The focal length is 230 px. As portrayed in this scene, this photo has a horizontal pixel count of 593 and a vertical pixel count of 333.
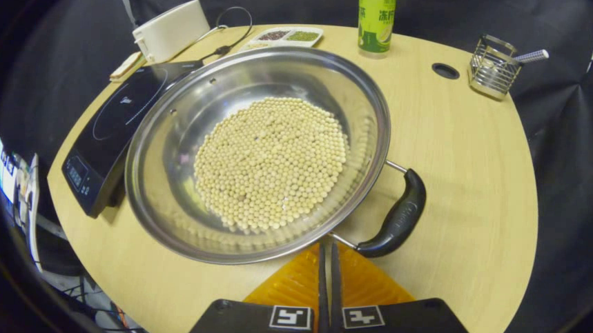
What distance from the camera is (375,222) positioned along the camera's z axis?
0.668 feet

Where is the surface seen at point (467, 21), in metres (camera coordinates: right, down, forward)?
(0.468, -0.475, 0.352)

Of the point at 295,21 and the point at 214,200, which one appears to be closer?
the point at 214,200

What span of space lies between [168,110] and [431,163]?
0.34m

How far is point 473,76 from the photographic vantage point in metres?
0.26

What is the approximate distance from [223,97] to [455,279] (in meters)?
0.37

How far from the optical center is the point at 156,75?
1.204ft

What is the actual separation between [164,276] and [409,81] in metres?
0.48

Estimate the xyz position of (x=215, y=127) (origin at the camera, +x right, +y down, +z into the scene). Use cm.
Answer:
(-11.2, -5.9, 28.4)

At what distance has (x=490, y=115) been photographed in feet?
0.81

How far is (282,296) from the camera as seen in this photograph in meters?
0.09

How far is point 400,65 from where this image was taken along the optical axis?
341 millimetres

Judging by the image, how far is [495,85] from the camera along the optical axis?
0.24 metres

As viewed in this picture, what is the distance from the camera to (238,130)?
0.27 meters

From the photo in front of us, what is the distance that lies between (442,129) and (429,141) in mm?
36

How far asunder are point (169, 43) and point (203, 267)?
2.143ft

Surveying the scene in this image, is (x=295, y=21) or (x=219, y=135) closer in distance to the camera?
(x=219, y=135)

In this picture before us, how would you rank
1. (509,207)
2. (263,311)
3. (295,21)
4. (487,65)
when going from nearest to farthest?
1. (263,311)
2. (509,207)
3. (487,65)
4. (295,21)

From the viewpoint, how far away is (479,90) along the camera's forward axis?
27.9 centimetres

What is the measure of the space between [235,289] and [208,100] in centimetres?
26.5

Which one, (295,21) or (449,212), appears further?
(295,21)

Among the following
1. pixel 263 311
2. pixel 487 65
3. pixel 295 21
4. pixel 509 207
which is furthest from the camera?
pixel 295 21

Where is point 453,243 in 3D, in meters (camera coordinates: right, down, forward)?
(0.155, 0.091, 0.171)
